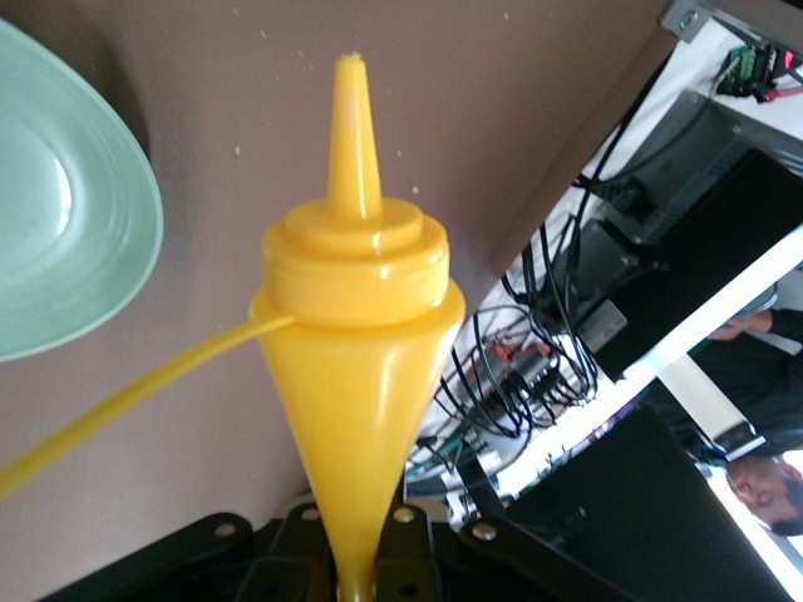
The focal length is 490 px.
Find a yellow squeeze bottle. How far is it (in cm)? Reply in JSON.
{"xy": [355, 262], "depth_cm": 9.5}
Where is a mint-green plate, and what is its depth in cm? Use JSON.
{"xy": [79, 193], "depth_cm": 23.8}
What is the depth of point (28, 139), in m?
0.21
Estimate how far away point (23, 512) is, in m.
0.43
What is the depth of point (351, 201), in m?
0.10
